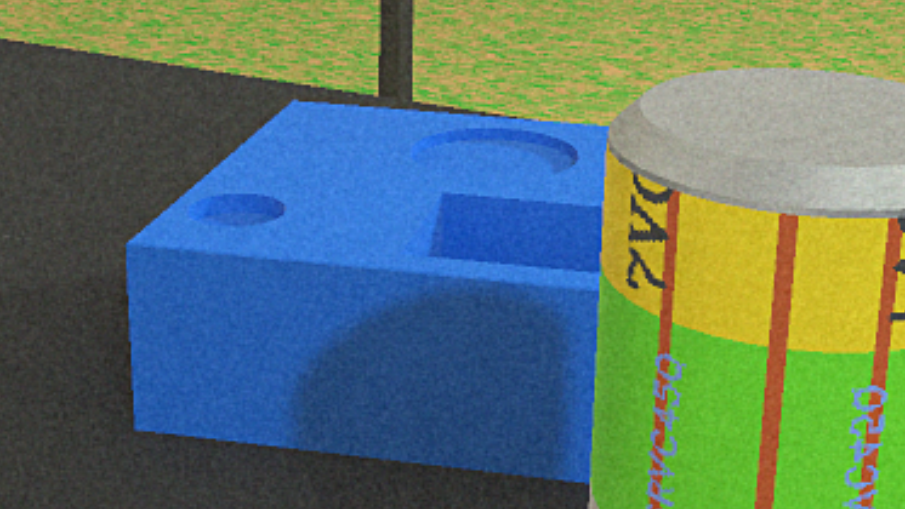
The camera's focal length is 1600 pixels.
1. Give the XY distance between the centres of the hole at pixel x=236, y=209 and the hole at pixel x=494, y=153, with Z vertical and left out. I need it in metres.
Roughly 0.08 meters
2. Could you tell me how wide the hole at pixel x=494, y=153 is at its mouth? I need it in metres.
Roughly 0.05 meters
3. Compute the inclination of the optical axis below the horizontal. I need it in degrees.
Roughly 22 degrees
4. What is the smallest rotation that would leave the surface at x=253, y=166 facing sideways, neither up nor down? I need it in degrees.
Roughly 90 degrees
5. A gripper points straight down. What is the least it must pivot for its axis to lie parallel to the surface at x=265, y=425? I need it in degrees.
Roughly 0 degrees
